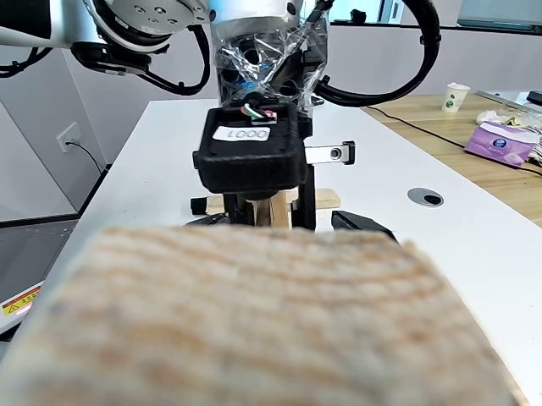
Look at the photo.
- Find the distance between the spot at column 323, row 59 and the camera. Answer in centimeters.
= 16.4
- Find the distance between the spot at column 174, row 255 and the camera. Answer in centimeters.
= 6.7
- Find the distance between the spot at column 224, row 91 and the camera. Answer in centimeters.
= 16.1
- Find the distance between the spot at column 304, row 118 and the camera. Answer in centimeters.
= 16.3
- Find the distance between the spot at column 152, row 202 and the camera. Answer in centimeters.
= 45.1
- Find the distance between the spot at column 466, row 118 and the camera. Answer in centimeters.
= 83.0
